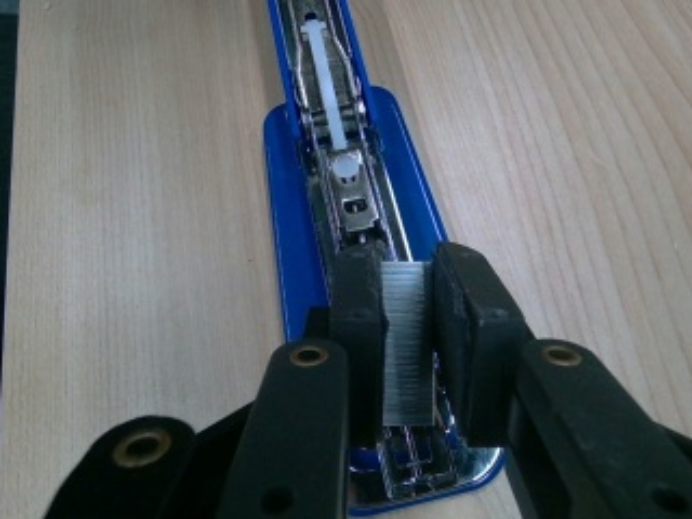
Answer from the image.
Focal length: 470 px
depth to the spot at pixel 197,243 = 0.163 meters
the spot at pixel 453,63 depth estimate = 0.179 meters
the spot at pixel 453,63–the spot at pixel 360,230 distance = 0.097 meters
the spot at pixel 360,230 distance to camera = 0.122 meters
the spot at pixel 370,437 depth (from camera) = 0.080 meters
